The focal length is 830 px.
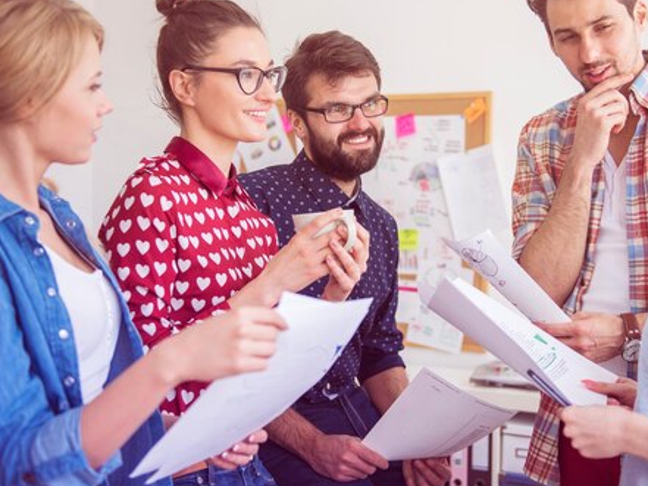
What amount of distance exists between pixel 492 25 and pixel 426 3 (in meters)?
0.25

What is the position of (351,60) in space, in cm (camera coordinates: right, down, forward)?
(7, -46, 211)

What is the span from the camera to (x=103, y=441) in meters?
0.90

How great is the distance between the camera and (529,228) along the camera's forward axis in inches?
66.2

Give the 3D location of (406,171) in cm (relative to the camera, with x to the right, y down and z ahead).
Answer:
(29, -26, 296)

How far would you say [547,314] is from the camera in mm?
1437

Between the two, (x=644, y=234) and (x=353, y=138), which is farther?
(x=353, y=138)

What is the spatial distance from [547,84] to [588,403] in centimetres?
181

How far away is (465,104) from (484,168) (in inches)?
9.1

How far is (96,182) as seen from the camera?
3347 millimetres

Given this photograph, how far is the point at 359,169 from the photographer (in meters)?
2.15

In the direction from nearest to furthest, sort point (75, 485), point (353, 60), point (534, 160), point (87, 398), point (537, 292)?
point (75, 485)
point (87, 398)
point (537, 292)
point (534, 160)
point (353, 60)

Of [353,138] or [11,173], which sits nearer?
[11,173]

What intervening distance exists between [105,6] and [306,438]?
2228 mm

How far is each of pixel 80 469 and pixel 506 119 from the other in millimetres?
2241

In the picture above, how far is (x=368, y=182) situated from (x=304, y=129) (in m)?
0.85

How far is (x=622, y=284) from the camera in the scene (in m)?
1.50

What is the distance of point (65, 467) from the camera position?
2.88 ft

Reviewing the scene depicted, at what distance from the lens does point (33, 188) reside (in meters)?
1.05

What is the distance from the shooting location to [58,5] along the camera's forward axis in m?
1.02

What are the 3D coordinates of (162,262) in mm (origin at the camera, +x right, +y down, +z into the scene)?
(-260, 31, 1348)

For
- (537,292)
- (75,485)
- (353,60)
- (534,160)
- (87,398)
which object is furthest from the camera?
(353,60)

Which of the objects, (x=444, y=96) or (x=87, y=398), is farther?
(x=444, y=96)
